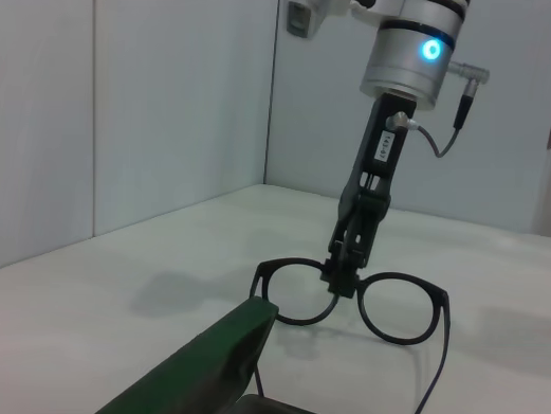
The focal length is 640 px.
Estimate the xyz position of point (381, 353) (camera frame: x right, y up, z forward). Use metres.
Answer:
(0.078, -0.108, 0.480)

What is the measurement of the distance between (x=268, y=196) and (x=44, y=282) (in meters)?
0.43

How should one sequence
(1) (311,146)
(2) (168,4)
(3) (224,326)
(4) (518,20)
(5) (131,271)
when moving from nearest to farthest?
(3) (224,326)
(5) (131,271)
(2) (168,4)
(4) (518,20)
(1) (311,146)

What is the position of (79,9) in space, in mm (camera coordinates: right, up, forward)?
(-177, 179, 583)

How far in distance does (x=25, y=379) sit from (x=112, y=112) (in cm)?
32.3

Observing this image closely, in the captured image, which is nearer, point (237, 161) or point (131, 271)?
point (131, 271)

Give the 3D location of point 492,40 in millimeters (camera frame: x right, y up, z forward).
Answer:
(268, 206, 826)

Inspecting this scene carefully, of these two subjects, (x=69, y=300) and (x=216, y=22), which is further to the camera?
(x=216, y=22)

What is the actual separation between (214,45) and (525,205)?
1.460 ft

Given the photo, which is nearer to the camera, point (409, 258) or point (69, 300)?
point (69, 300)

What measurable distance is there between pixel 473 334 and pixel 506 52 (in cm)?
43.4

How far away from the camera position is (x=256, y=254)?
67.1 centimetres

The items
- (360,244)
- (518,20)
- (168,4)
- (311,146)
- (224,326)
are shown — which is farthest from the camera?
(311,146)

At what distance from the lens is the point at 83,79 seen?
23.80 inches

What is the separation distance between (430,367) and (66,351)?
25.7 cm

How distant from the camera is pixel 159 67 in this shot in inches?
27.78

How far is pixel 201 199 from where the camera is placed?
33.36 inches

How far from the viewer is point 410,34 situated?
0.42 metres

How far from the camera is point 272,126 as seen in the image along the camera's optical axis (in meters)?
0.98

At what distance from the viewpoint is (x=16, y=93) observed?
53.8cm

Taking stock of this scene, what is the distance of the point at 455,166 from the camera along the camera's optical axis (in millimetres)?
873

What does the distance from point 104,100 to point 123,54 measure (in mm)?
51

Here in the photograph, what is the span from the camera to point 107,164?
0.66 metres
